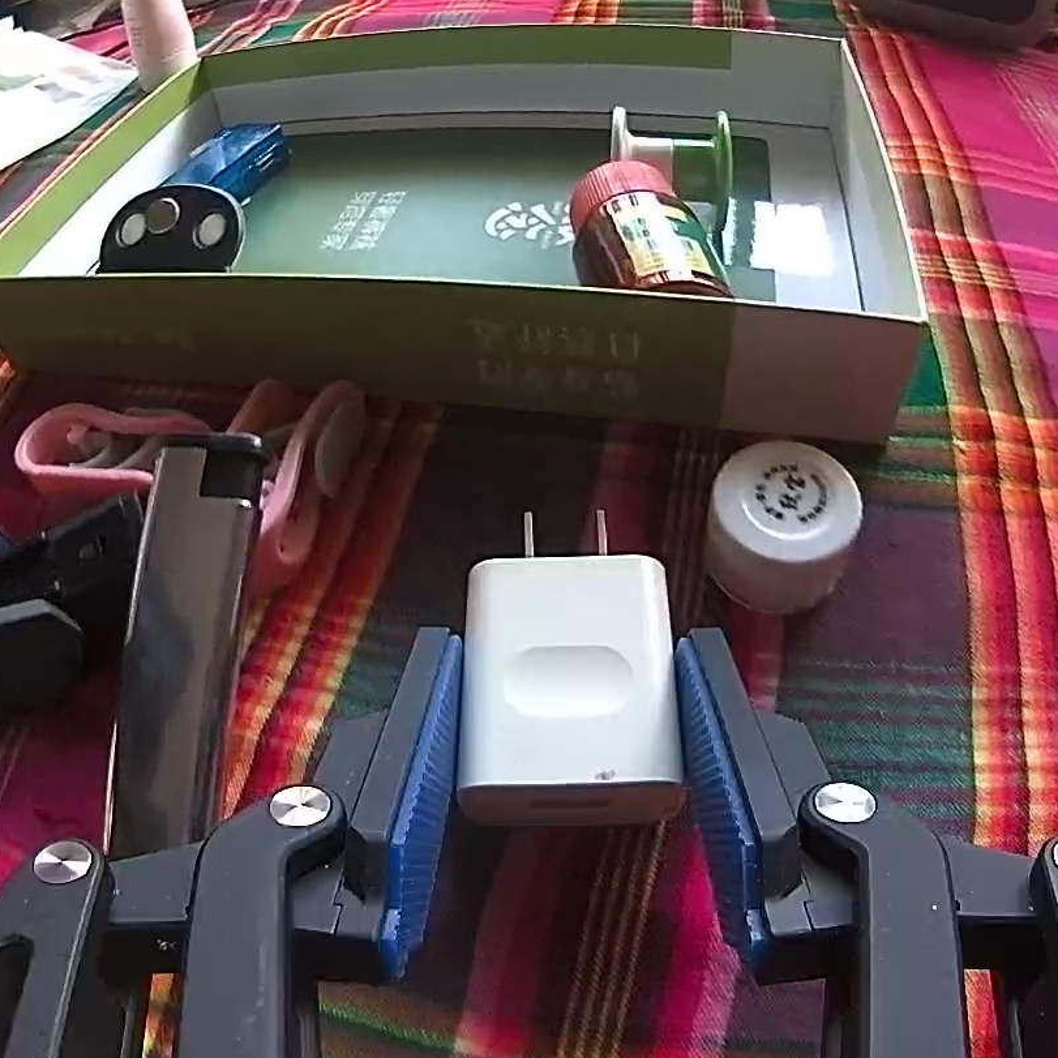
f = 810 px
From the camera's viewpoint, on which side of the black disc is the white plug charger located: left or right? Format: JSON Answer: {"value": "right"}
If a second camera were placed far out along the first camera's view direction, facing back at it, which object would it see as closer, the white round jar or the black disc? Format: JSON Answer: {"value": "the black disc"}
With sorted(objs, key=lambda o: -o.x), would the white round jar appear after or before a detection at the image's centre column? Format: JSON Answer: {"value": "before"}
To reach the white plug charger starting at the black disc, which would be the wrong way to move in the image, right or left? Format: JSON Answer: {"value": "left"}
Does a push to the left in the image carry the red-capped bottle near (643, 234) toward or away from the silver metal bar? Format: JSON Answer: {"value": "toward"}
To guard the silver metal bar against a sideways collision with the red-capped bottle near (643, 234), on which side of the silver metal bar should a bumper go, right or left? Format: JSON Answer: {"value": "right"}
